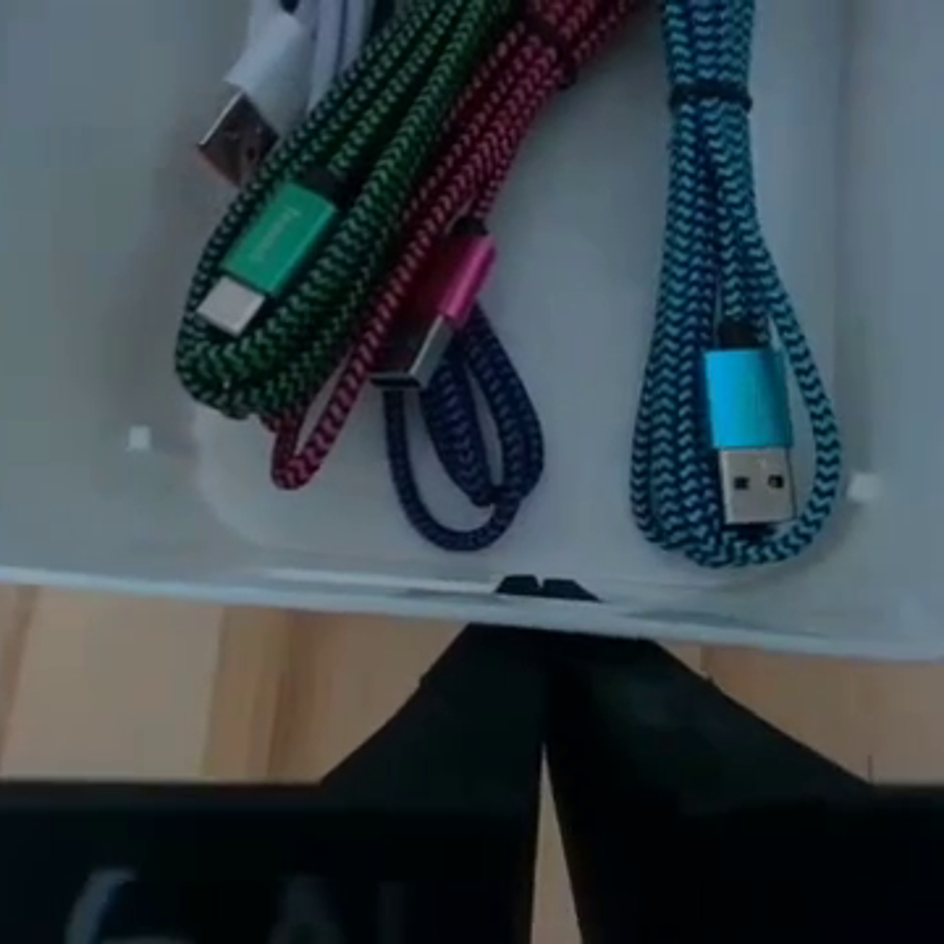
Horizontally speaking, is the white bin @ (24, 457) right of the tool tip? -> No
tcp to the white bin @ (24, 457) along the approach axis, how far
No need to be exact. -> Close to 2 centimetres.
